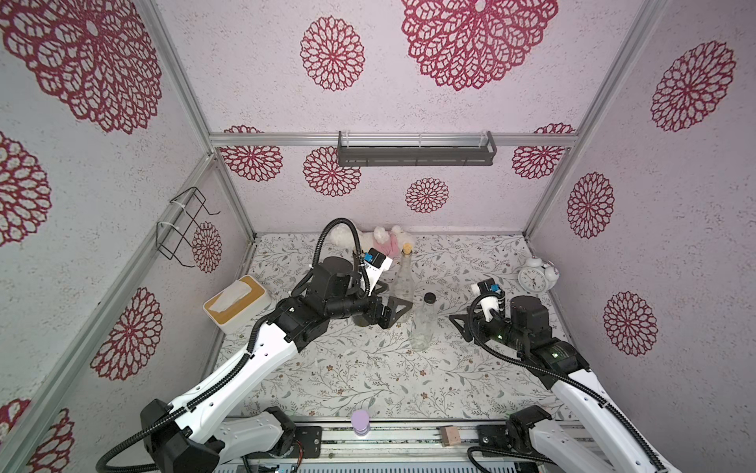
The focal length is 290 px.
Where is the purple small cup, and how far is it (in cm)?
(360, 418), 70.6 cm
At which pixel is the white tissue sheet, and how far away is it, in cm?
(234, 291), 98.9 cm
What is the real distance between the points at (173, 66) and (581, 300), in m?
1.39
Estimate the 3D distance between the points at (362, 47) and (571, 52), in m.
0.56
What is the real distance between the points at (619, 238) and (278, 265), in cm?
110.7
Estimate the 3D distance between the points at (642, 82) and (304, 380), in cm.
120.1
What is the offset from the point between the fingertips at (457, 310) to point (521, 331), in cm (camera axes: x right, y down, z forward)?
7.8, 1.2, -18.3
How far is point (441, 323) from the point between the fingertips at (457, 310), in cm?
22.4
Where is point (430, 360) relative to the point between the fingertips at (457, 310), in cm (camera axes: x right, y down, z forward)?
-4.3, 17.5, 13.7
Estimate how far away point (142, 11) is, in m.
0.69
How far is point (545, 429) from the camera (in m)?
0.63
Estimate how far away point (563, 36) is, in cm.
75.3
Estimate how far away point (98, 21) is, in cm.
58.7
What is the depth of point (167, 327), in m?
0.79
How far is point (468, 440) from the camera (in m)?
0.77
